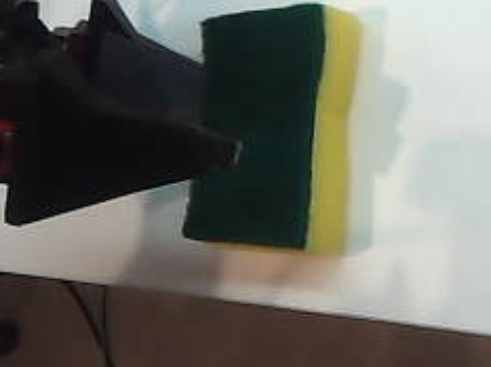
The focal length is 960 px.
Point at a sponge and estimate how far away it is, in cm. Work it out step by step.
Position in the image: (281, 66)
Opposite edges: (264, 246), (287, 6)
Span in pixels = sqrt((287 - 264)^2 + (246 - 6)^2) = 241 px
True span: about 10.1 cm
Distance from the camera = focal length * true span / span in pixels = 960 * 10.1 / 241 = 40.2 cm
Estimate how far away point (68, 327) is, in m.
1.733
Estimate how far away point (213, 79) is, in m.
0.429
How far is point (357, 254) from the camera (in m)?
0.401
